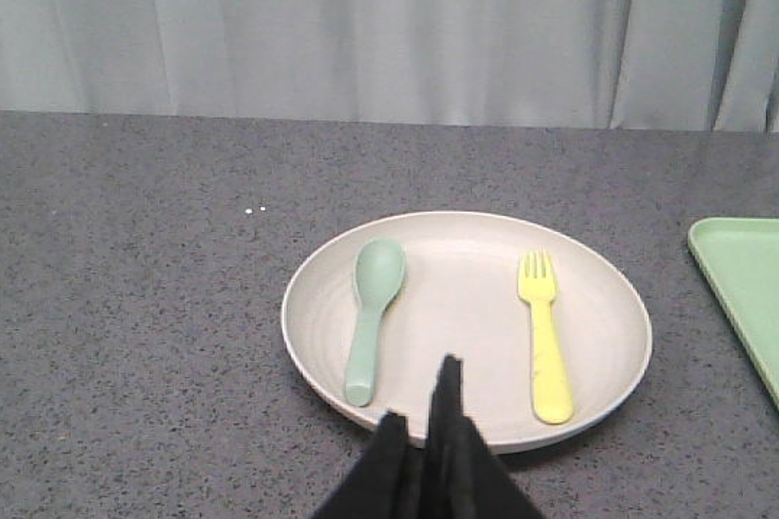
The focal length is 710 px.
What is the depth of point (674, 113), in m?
0.738
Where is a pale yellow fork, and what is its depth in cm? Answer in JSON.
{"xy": [537, 289], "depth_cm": 49.2}
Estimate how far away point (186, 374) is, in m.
0.430
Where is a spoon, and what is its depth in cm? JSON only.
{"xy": [380, 263], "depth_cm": 49.2}
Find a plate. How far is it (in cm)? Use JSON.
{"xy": [456, 306], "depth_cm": 48.7}
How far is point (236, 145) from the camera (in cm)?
68.0
